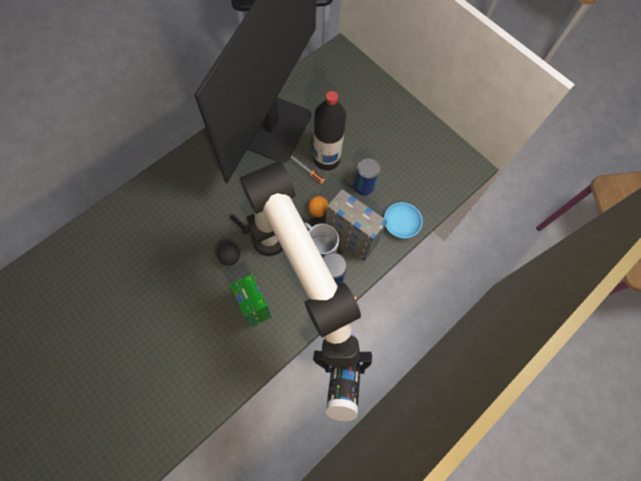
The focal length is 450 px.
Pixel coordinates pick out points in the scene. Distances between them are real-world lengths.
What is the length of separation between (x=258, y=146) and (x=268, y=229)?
1.335ft

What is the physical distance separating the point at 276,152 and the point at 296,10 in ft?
1.365

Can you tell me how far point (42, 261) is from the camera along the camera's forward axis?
1311 mm

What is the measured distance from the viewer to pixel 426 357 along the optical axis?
1.779 m

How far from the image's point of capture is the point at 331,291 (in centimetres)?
85.7

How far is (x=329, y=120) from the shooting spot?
1211 mm

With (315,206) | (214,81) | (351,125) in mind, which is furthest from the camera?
(351,125)

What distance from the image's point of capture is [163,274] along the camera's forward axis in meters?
1.309

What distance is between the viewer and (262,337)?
1.256m

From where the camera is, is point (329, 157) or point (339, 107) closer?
point (339, 107)

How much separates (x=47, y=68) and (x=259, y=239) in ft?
6.228

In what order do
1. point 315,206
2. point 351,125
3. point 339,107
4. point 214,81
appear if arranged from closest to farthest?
point 214,81
point 339,107
point 315,206
point 351,125

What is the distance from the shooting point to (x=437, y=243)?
206.9 cm

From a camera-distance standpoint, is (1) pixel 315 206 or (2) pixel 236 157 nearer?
(2) pixel 236 157

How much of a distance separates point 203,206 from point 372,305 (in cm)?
90.2

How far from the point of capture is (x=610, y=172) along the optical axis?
7.306 feet

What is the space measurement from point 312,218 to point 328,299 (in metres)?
0.563

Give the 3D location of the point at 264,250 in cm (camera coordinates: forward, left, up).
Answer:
(130.7, 16.3, -2.9)

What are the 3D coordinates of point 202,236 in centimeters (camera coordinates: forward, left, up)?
(135.3, 35.2, 1.1)

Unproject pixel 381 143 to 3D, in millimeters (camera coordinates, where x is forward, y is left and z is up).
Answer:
(1486, -200, 318)

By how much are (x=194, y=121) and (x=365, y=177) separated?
128.1cm

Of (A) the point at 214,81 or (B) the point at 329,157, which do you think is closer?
(A) the point at 214,81

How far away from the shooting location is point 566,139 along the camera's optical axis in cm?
228.7
